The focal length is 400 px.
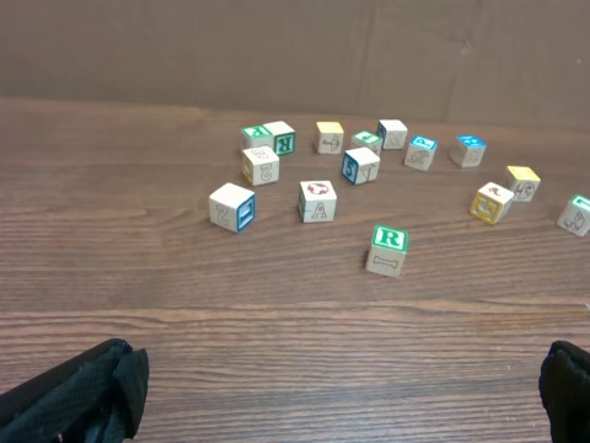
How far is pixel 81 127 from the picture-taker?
0.52m

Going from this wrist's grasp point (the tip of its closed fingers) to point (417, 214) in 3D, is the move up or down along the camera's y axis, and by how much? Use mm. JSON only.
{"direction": "up", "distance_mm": 41}

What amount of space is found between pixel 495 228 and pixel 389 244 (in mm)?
156

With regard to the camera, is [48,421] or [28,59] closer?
[48,421]

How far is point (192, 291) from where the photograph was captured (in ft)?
1.03

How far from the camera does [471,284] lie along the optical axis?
33.9cm

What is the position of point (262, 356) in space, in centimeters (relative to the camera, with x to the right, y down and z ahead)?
(-2.2, 9.1, 27.3)

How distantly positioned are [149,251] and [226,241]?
64mm

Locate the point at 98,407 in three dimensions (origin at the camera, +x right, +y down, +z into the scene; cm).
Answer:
(-4.0, 3.8, 8.5)

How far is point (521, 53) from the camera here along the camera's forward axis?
57.1cm

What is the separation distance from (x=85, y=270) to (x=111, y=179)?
0.441ft

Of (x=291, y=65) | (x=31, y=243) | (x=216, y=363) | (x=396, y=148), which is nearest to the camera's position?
(x=216, y=363)

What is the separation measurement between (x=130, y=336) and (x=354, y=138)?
32.7 cm

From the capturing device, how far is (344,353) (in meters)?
0.28

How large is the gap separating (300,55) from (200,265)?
36.4 cm

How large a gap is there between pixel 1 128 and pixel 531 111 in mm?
752

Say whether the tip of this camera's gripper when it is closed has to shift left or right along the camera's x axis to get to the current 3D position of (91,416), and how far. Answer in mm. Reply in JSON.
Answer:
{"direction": "left", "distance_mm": 48}

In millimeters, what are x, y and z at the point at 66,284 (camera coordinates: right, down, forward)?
(-170, 47, 313)

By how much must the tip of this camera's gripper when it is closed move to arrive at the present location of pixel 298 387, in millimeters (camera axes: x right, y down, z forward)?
(-5, 72, 162)

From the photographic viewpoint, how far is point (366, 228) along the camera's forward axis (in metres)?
0.39

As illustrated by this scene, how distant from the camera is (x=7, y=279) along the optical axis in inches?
12.40

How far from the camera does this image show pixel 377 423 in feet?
0.79

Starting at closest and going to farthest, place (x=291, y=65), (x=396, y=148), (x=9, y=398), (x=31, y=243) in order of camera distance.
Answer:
(x=9, y=398)
(x=31, y=243)
(x=396, y=148)
(x=291, y=65)

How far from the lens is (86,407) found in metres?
0.08

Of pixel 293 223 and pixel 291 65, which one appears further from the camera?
pixel 291 65

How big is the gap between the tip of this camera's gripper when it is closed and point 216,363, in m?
0.19
